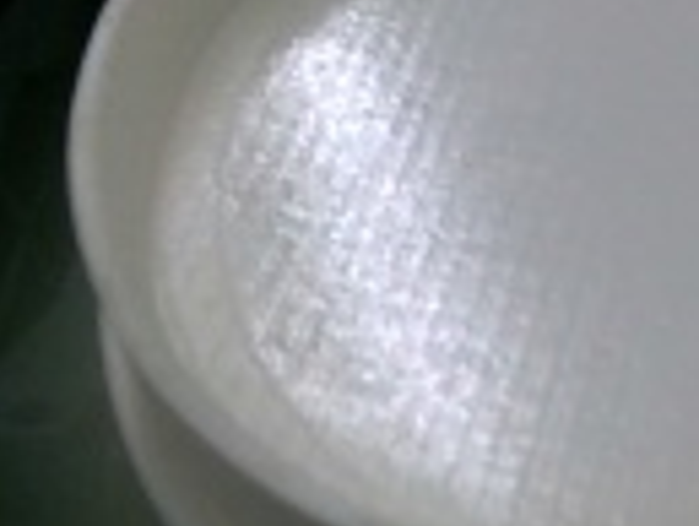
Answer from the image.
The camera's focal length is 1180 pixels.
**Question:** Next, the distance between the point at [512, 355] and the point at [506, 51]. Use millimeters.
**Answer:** 21

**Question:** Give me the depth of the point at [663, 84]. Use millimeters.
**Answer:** 71

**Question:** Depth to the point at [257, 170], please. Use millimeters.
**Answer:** 72

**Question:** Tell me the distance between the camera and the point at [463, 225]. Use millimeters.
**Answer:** 68

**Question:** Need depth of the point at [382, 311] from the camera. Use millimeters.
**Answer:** 66

